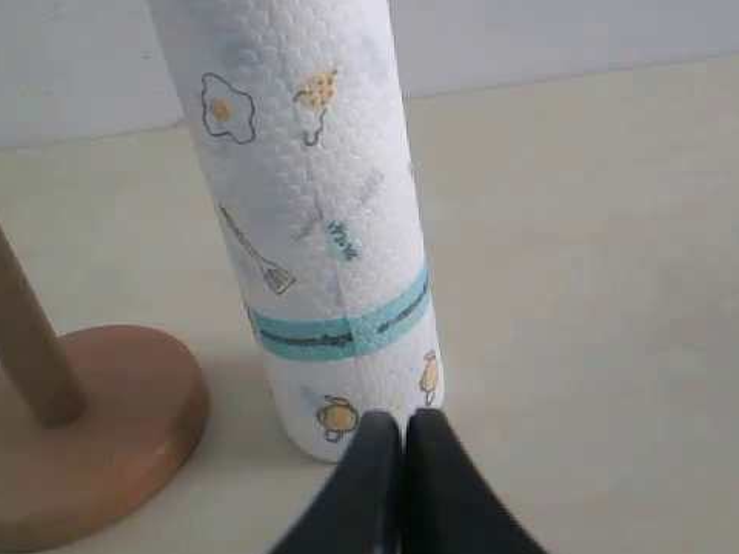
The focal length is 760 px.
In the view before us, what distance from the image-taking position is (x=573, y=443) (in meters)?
0.334

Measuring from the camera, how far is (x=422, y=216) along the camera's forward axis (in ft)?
1.694

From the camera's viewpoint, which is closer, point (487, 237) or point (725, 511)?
point (725, 511)

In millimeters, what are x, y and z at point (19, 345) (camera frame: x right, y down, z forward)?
(-151, 29, 340)

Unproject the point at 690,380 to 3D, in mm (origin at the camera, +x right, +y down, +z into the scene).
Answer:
(151, 49, 353)

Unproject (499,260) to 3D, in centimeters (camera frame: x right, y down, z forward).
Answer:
(7.9, -1.0, 45.8)

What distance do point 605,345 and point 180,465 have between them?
0.216 meters

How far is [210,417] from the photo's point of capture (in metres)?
0.390

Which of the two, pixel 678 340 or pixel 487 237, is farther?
pixel 487 237

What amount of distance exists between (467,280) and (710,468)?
17.7 cm

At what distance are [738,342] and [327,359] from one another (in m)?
0.206

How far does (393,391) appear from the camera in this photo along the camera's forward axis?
33.1 centimetres

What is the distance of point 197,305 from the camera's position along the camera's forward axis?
0.475m

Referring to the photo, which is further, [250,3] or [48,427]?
[48,427]

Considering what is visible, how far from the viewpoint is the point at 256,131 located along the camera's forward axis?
25.8 cm

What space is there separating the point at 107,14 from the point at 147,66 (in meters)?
0.052

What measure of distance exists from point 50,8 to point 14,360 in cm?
41.9

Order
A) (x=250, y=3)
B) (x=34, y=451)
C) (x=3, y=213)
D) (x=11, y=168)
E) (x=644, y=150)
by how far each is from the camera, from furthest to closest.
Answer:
(x=11, y=168) → (x=3, y=213) → (x=644, y=150) → (x=34, y=451) → (x=250, y=3)

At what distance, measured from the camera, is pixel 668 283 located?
413mm

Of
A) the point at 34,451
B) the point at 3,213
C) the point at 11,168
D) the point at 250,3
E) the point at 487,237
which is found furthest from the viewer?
the point at 11,168

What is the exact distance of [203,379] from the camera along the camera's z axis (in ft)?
1.307

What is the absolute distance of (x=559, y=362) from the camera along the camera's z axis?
0.378 metres

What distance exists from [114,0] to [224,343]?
0.362 metres
